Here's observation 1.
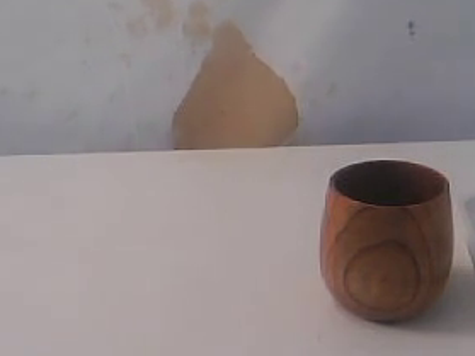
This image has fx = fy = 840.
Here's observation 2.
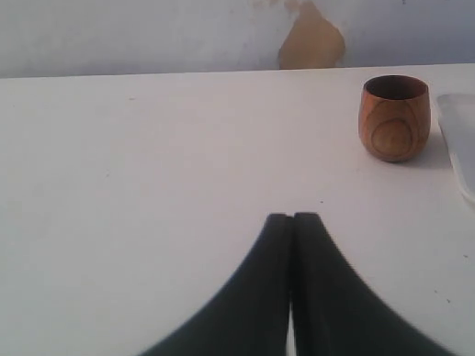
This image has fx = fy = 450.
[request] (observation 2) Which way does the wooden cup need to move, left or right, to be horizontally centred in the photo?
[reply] Left.
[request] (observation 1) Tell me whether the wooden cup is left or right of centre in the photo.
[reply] Right.
